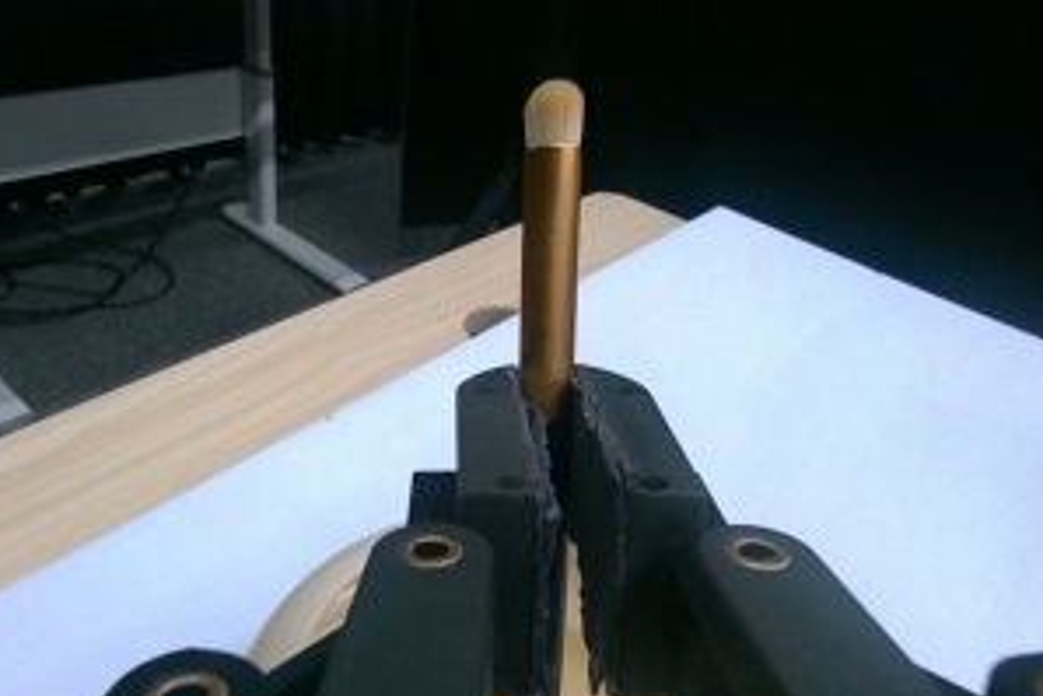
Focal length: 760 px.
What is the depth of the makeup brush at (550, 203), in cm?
9.2
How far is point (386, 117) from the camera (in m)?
2.557
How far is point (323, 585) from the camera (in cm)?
15.1
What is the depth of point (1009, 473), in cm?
37.9
